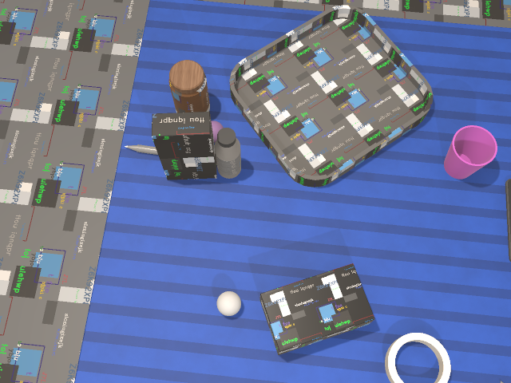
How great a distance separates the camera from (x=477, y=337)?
0.997 meters

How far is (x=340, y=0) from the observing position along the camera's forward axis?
7.082 feet

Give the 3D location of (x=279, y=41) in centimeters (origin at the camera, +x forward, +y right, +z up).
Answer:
(115.1, 4.4, 28.2)

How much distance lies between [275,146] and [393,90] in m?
0.262

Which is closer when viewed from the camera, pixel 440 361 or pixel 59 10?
pixel 440 361

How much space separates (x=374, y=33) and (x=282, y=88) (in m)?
0.211

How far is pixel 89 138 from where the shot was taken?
1.968m

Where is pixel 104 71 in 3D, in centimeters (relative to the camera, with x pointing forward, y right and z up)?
(205.5, -50.7, 40.5)

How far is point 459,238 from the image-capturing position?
105.6 cm

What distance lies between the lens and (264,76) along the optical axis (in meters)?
1.163

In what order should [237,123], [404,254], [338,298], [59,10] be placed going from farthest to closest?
[59,10] > [237,123] > [404,254] > [338,298]

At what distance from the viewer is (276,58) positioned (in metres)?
1.176

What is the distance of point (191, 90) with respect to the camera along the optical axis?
3.358 ft

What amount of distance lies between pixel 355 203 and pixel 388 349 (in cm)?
25.4

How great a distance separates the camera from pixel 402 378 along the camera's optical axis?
97.5 centimetres

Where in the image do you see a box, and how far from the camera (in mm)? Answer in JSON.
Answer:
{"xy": [316, 309], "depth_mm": 953}

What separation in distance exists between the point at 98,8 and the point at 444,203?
1.536m

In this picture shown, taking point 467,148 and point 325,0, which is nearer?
point 467,148
